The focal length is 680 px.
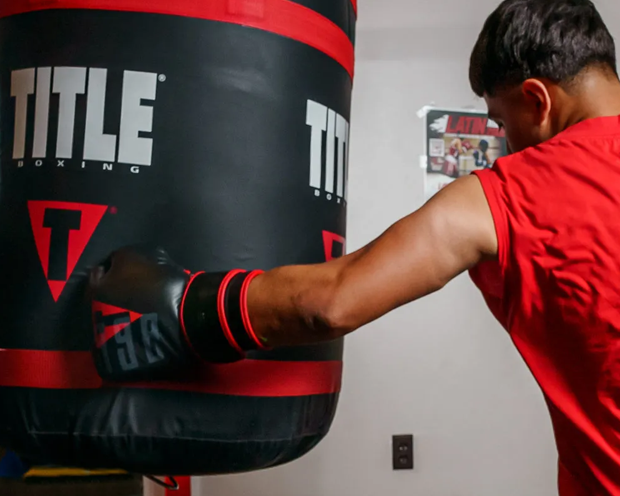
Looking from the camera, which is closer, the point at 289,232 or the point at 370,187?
the point at 289,232

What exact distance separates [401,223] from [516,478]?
1.48 m

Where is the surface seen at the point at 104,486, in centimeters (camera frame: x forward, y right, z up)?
(287, -86, -100)

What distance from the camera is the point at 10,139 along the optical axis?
914 millimetres

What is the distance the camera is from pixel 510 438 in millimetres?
2004

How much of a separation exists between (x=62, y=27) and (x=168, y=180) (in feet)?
0.78

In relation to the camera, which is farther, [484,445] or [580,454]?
[484,445]

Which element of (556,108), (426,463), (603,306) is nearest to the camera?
(603,306)

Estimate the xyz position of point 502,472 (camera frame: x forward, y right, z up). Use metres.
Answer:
(2.00, 0.58, -0.67)

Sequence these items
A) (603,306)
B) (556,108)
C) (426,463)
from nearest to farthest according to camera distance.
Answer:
(603,306) → (556,108) → (426,463)

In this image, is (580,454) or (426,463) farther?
(426,463)

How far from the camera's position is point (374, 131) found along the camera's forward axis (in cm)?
197

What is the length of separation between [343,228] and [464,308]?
1016 millimetres

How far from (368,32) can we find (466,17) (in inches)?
12.3

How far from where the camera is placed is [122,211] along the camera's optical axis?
2.85ft

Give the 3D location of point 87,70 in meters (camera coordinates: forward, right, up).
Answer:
(0.88, -0.28, 0.22)

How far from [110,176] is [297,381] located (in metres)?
0.37

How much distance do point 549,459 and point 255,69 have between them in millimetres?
1629

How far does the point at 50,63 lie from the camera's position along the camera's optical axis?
890 mm

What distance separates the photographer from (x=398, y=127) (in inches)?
77.9

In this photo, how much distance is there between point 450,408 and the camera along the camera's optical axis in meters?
1.97

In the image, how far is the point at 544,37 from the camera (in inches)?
37.8

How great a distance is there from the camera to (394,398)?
76.5 inches
